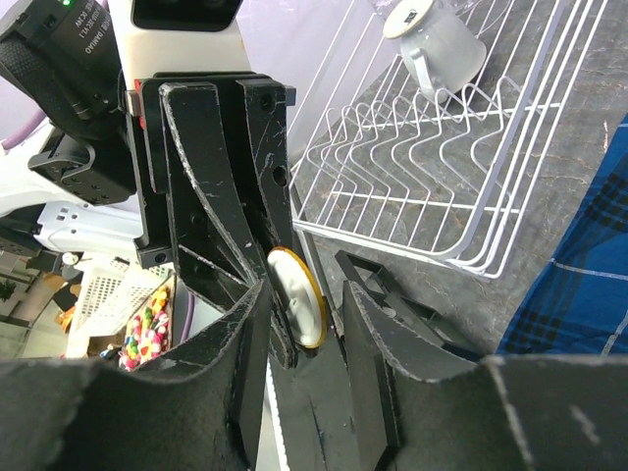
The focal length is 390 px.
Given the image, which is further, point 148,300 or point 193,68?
point 148,300

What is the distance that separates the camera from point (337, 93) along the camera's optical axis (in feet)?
2.239

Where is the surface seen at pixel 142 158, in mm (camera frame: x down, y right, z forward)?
(-36, -78, 176)

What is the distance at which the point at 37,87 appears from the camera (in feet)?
0.672

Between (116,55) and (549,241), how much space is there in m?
0.350

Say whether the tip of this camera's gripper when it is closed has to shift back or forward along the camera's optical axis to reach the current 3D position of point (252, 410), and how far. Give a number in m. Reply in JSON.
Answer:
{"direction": "back", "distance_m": 0.052}

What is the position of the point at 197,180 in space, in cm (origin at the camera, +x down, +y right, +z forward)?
(-2.3, -4.7, 15.7)

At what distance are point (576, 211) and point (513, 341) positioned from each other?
125 millimetres

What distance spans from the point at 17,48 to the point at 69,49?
0.071 ft

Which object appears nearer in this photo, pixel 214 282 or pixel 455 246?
pixel 214 282

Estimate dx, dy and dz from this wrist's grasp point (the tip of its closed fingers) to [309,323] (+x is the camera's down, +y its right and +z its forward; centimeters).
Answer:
(1.4, 0.1, 0.2)

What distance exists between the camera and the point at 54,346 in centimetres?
407.7

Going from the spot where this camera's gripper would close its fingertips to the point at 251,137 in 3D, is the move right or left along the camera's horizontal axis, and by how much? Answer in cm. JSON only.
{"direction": "left", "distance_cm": 2.4}

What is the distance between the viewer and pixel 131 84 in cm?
16.0

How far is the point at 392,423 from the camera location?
6.2cm

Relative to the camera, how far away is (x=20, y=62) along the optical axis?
191mm

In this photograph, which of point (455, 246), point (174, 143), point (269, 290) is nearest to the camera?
point (269, 290)

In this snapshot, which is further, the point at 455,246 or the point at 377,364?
the point at 455,246

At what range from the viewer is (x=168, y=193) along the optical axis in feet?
0.577

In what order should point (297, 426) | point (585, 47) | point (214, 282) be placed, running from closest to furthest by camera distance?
point (214, 282)
point (585, 47)
point (297, 426)

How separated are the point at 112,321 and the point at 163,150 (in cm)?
88.6

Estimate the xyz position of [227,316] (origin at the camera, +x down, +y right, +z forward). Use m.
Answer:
(0.022, -0.024, 0.106)

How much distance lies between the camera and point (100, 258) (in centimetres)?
104.0

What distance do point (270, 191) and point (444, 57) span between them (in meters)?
0.347

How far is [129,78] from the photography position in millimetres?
159

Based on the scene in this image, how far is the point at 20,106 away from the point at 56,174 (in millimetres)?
425

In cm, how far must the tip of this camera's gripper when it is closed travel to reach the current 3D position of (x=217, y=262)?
5.7
